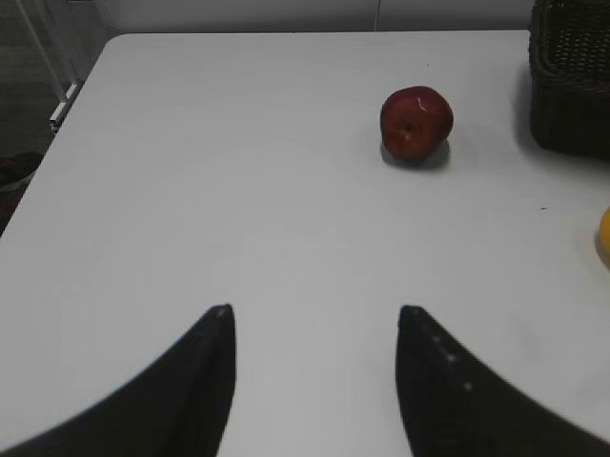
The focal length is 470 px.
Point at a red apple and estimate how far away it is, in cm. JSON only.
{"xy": [416, 123], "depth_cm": 45.8}
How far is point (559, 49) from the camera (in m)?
0.571
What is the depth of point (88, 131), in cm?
54.0
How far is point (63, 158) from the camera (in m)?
0.511
